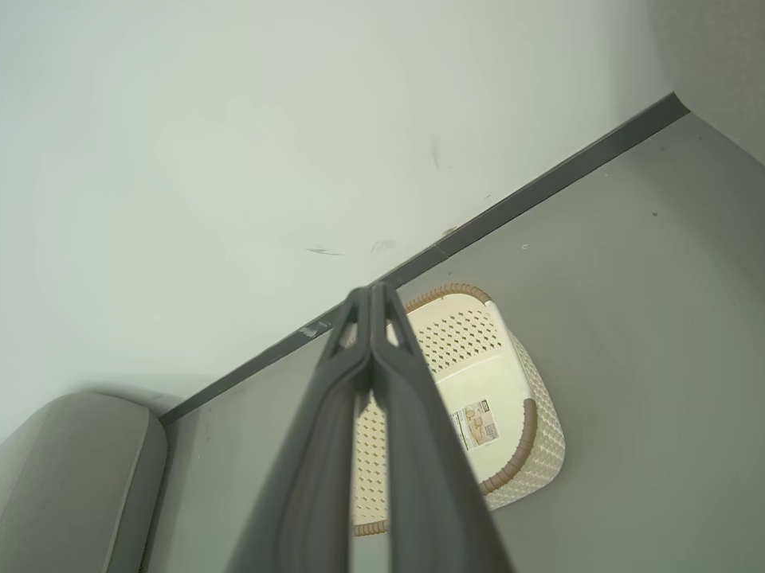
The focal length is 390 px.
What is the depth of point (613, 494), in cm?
36.3
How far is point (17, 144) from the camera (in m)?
0.497
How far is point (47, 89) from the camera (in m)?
0.445
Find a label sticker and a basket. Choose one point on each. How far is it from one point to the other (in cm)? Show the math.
Label sticker: at (473, 420), depth ≈ 48.5 cm
Basket: at (495, 395), depth ≈ 48.2 cm
Offset in the image plane ≈ 4.1 cm
Depth offset = 48.5 − 48.2 = 0.3 cm
Straight-line distance = √(offset in the image plane² + depth offset²) = √(4.1² + 0.3²) = 4.1 cm
